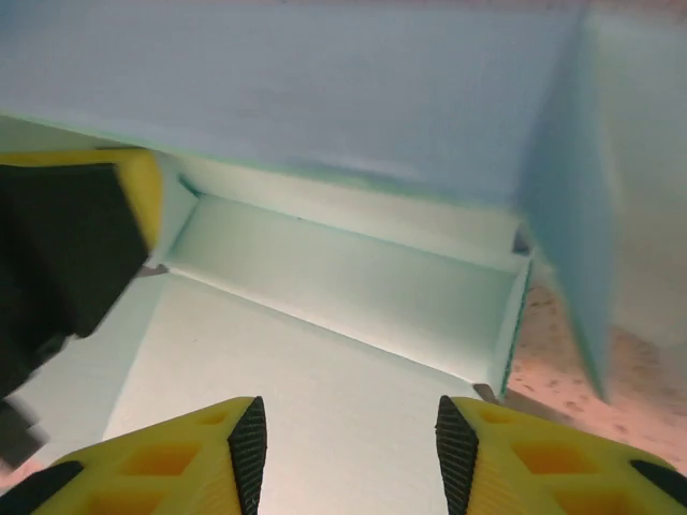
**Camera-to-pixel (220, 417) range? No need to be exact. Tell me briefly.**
I'd say 78 millimeters.

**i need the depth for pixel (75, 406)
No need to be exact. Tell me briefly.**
I'd estimate 214 millimeters.

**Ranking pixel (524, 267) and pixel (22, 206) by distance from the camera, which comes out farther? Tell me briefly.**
Pixel (524, 267).

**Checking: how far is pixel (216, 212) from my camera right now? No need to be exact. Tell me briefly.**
Looks like 193 millimeters.

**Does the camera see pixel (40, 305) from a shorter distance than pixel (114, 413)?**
Yes.

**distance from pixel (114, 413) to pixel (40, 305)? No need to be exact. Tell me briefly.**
About 99 millimeters, straight-line.

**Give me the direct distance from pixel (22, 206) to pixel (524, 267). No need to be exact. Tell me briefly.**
Looks like 150 millimeters.

